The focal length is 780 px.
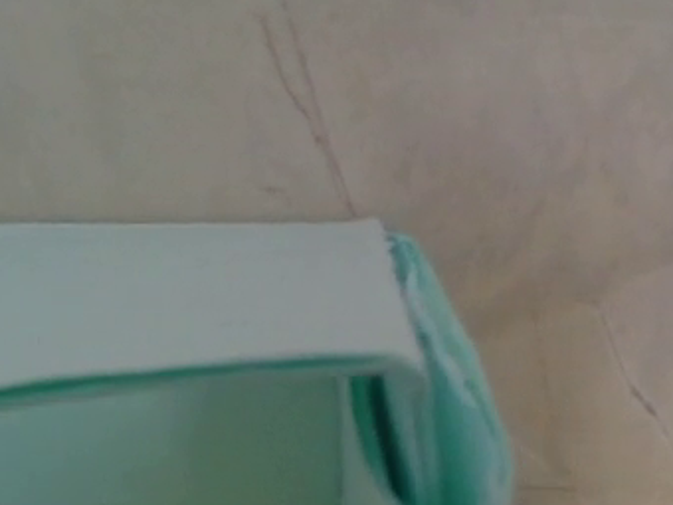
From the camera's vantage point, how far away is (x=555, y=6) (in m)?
0.069

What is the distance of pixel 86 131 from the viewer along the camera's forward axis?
0.236ft

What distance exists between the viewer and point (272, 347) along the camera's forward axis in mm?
61

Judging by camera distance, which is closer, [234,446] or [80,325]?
[80,325]

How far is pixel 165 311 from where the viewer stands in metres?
0.064

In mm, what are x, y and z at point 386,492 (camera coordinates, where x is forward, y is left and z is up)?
(67, -4, -21)

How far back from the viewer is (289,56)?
70 millimetres

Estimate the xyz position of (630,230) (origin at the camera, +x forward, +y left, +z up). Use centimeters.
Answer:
(7.7, -3.0, 0.2)

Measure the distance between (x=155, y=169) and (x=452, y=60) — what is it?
29mm

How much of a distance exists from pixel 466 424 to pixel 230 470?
3.2 centimetres

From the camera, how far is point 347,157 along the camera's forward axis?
0.073 m

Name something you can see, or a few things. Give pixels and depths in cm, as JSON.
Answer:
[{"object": "paper box", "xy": [56, 492], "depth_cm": 8.5}]

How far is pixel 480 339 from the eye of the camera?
0.081m

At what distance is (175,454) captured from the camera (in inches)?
3.32

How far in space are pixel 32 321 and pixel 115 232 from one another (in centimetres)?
1.3

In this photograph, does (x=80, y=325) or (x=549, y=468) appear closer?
(x=80, y=325)
